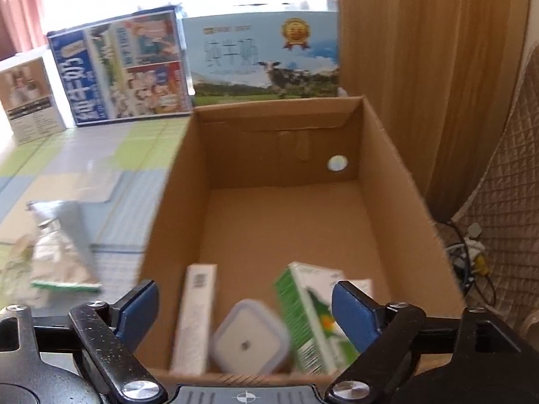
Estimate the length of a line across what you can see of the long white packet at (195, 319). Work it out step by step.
Real size ≈ 3.1 cm
Edge pixels: (177, 317), (212, 321)
Size in pixels = sqrt((212 - 177)^2 + (321 - 317)^2) = 35 px
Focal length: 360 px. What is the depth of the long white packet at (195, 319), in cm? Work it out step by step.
Distance = focal length * real size / size in pixels = 360 * 3.1 / 35 = 31.9 cm
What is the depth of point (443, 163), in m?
0.83
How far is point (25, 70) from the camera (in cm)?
59.6
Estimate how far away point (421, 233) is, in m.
0.25
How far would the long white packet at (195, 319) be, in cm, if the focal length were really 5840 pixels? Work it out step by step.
Distance = focal length * real size / size in pixels = 5840 * 3.1 / 35 = 517.3 cm
